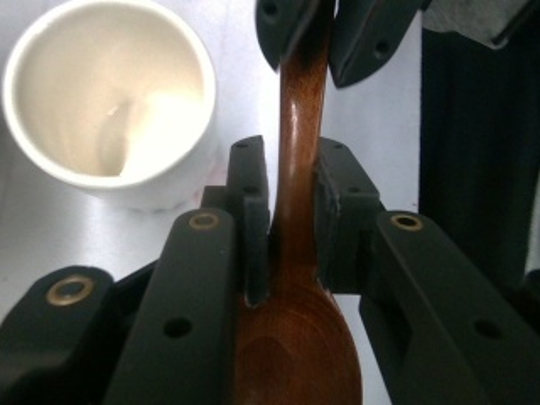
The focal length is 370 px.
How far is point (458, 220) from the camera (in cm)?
25.5
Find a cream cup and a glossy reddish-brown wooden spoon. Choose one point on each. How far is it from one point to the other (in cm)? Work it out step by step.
Cream cup: at (110, 102), depth ≈ 16.8 cm
Glossy reddish-brown wooden spoon: at (296, 169), depth ≈ 9.7 cm
Offset across the image ≈ 8.7 cm
Depth offset = 16.8 - 9.7 = 7.1 cm
Straight-line distance = √(offset across the image² + depth offset²) = √(8.7² + 7.1²) = 11.2 cm
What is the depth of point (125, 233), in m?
0.173
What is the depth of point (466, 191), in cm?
25.9
